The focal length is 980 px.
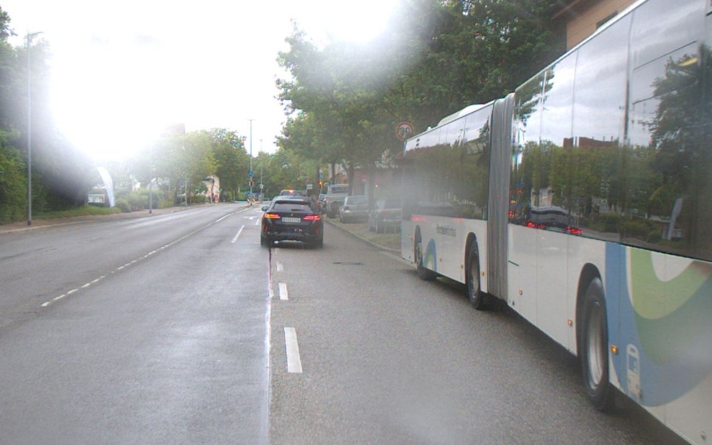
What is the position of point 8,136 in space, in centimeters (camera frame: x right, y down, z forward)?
(-1912, -448, 5268)

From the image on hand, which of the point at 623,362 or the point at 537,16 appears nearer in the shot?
the point at 623,362

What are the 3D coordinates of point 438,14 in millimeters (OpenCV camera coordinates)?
(2478, -5977, 29667)

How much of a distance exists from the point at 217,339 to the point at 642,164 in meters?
5.05

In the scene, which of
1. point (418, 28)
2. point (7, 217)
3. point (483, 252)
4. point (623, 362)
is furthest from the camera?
point (7, 217)

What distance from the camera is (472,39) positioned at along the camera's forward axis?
2848cm

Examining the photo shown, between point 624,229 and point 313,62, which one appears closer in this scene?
point 624,229

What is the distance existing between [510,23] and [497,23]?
170cm

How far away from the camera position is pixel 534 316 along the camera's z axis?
33.0ft

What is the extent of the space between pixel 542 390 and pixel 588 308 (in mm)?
705

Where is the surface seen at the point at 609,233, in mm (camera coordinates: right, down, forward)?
(1767, 70, 7028)

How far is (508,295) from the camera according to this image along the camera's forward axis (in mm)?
12015

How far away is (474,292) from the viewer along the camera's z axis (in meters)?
14.0

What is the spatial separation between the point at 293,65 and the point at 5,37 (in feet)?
76.0

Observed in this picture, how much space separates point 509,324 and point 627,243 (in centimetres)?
547

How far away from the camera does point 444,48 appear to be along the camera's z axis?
1210 inches

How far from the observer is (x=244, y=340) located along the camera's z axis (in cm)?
1005

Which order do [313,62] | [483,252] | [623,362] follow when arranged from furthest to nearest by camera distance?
[313,62] > [483,252] > [623,362]

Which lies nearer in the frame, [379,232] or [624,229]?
[624,229]

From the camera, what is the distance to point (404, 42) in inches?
1270

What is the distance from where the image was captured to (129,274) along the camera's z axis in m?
18.2

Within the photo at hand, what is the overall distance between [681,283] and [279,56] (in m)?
40.9

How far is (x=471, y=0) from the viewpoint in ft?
94.7
